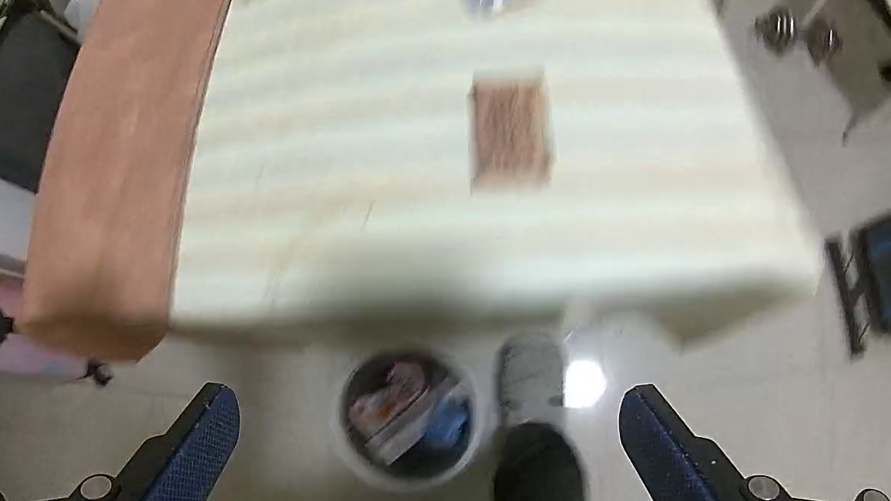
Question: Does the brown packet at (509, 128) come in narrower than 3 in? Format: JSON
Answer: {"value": true}

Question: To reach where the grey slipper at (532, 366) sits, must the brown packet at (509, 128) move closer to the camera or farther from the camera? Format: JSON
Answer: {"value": "farther"}

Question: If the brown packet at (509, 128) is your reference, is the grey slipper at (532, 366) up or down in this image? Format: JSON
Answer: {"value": "down"}

